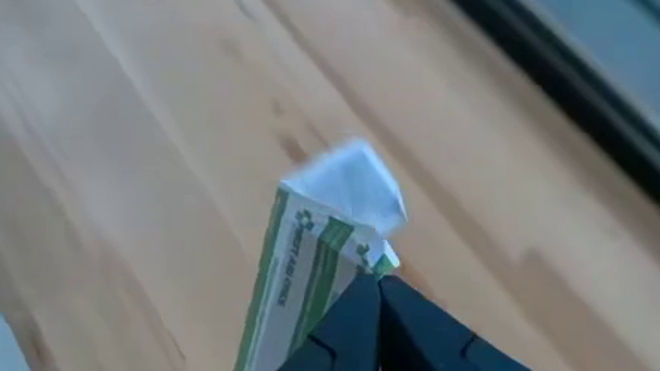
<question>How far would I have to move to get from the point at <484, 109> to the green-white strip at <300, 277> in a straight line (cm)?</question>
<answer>18.4 cm</answer>
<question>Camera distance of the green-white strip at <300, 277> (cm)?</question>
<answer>12.2 cm</answer>
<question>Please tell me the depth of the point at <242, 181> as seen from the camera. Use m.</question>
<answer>0.239 m</answer>
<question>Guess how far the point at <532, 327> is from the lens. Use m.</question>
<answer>0.217 m</answer>
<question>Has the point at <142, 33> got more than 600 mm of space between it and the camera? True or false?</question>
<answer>False</answer>
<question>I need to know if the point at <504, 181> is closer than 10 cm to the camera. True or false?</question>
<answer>False</answer>
